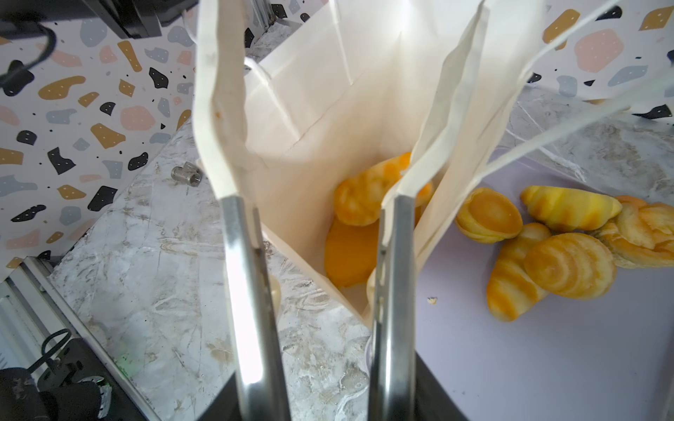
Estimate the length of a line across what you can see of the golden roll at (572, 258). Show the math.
Physical size ≈ 6.8 cm
Edge pixels: (560, 295), (581, 233)
Apparent size = sqrt((581 - 560)^2 + (295 - 233)^2) = 65 px
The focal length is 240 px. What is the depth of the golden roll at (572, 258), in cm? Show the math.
Depth = focal length * physical size / apparent size = 240 * 6.8 / 65 = 25.1 cm
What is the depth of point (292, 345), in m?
0.325
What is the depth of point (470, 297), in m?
0.312
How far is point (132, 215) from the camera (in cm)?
44.8
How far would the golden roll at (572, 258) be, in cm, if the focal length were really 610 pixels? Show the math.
Depth = focal length * physical size / apparent size = 610 * 6.8 / 65 = 63.8 cm
